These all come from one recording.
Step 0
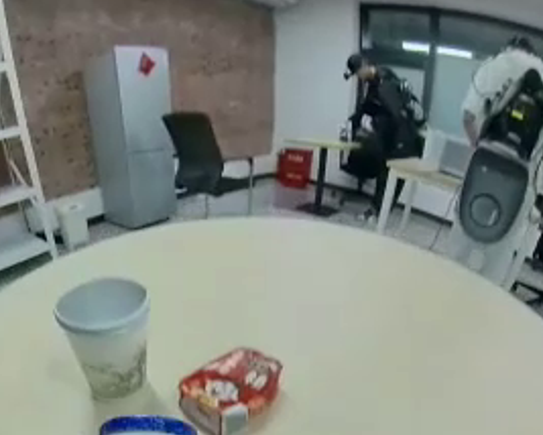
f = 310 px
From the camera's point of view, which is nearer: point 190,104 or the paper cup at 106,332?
The paper cup at 106,332 is closer to the camera.
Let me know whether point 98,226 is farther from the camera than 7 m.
no
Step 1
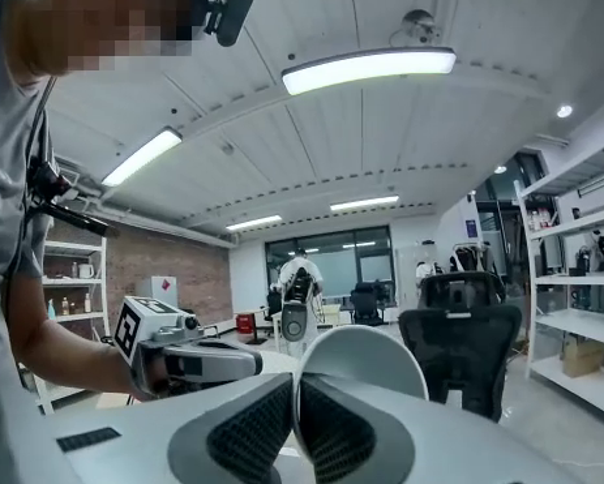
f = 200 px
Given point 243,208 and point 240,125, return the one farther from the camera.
Point 243,208 is the more distant one.
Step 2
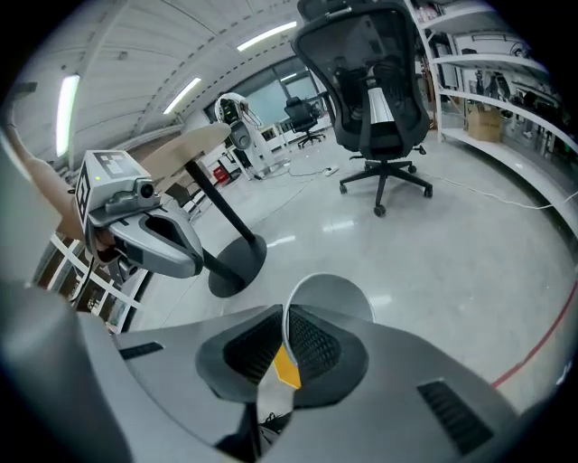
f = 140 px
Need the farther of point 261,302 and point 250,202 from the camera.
I think point 250,202.
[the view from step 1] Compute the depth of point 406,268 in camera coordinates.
Depth: 4.24 m.
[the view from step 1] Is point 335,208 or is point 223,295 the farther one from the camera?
Point 223,295 is the more distant one.
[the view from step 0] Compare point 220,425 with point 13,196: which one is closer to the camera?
Point 220,425 is closest.
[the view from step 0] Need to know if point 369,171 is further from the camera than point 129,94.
yes
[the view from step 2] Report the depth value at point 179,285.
It's about 1.26 m away.
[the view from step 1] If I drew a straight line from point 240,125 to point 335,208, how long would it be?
It comes to 2.20 m.
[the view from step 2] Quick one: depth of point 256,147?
Estimated at 1.96 m.
